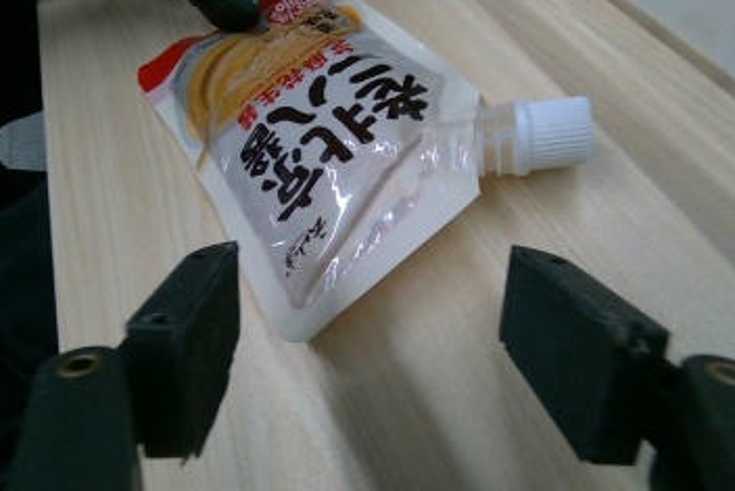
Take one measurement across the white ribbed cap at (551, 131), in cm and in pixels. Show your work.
Actual span ≈ 1.8 cm
Opposite edges: (548, 102), (555, 166)
Span in the image = √((555 - 548)² + (166 - 102)²) = 64 px
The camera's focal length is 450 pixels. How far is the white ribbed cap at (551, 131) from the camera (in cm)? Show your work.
Depth = focal length · actual span / span in the image = 450 · 1.8 / 64 = 12.7 cm
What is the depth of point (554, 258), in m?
0.085
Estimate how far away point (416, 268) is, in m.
0.127
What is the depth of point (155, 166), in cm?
18.3
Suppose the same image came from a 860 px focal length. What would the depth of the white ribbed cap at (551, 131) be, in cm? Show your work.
Depth = focal length · actual span / span in the image = 860 · 1.8 / 64 = 24.2 cm
